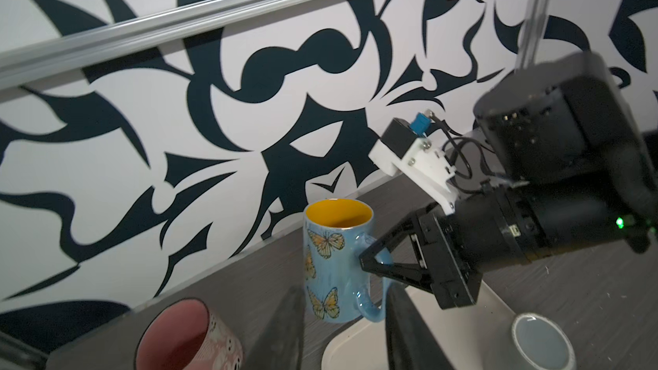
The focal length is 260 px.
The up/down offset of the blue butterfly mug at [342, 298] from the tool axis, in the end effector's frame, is 0.18 m down.
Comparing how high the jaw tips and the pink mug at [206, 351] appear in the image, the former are higher.
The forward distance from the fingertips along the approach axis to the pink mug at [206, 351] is 0.12 m.
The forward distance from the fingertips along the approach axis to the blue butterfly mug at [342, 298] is 0.13 m.
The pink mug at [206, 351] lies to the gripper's left.
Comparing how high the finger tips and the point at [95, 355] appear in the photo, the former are higher.
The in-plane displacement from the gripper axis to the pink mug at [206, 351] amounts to 0.16 m left and 0.25 m down.
